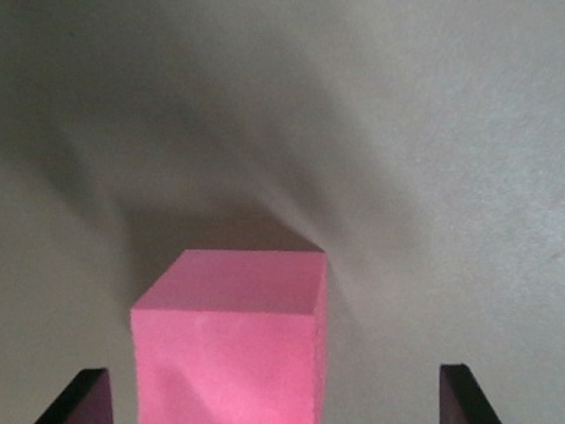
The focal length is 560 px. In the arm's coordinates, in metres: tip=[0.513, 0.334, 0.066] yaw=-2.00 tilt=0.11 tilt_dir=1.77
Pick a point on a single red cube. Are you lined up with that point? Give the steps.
Single red cube: pixel (231, 380)
Where the gripper would land: (281, 352)
Error right in the image: about -0.017 m
Error up in the image: about -0.010 m
Image right, in the arm's axes = (cos(yaw), sin(yaw)) = (cos(-2.00), sin(-2.00)) = (-0.416, -0.909)
Image up, in the arm's axes = (-sin(yaw), cos(yaw)) = (0.909, -0.416)
Move = error right * image right + error up * image up = -0.017 * (-0.416, -0.909) + (-0.010) * (0.909, -0.416) = (-0.002, 0.020) m
Target = tip + move = (0.513, 0.334) + (-0.002, 0.020) = (0.511, 0.354) m
Distance to move = sqrt((-0.002)^2 + 0.020^2) = 0.02010 m
Lined up (within 0.02 m)? 0.02010 >= 0.02, so no
